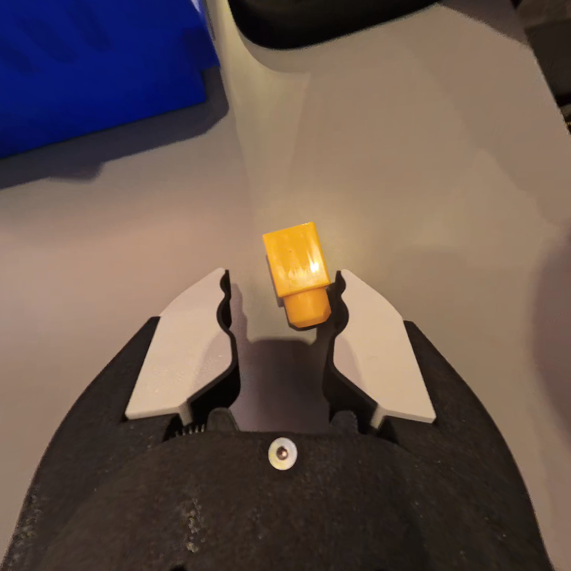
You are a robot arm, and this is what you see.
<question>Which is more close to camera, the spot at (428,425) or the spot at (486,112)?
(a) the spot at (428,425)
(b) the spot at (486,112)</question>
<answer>a</answer>
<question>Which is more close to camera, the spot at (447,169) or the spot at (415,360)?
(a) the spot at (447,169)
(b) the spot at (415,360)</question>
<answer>b</answer>
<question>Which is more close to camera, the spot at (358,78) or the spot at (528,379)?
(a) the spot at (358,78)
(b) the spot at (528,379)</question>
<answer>b</answer>
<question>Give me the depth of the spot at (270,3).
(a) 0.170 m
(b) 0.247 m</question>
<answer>a</answer>
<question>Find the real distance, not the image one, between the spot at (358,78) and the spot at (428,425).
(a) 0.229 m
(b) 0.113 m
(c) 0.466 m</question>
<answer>a</answer>
